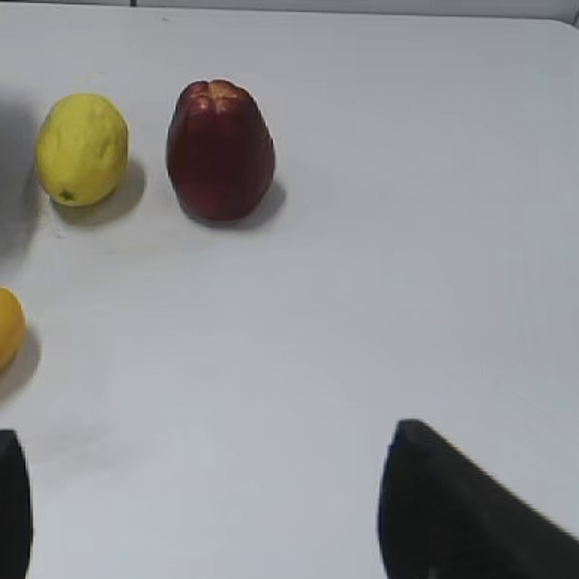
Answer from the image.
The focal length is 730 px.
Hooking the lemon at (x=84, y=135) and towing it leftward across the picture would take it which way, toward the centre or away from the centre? Away from the centre
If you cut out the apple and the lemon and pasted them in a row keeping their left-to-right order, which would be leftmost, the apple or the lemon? The lemon
